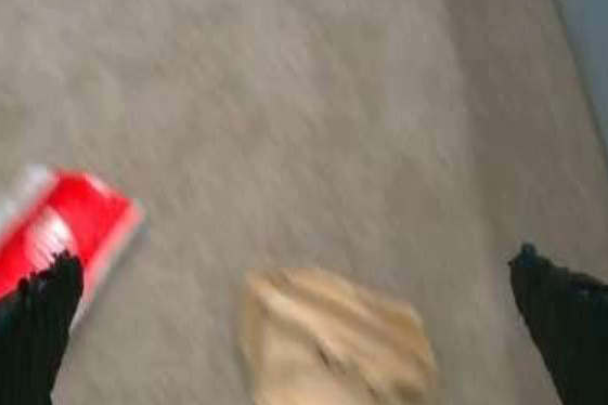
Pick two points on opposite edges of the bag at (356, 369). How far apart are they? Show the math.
Real span ≈ 15.9 cm
Endpoints: (238, 321), (429, 400)
Span in pixels = sqrt((429 - 238)^2 + (400 - 321)^2) = 207 px
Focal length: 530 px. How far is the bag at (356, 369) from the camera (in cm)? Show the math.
Depth = focal length * real span / span in pixels = 530 * 15.9 / 207 = 40.7 cm
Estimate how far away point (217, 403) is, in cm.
44.2
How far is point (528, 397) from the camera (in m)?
0.43
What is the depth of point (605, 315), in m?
0.09
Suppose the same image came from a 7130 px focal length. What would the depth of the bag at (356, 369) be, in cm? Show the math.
Depth = focal length * real span / span in pixels = 7130 * 15.9 / 207 = 547.7 cm
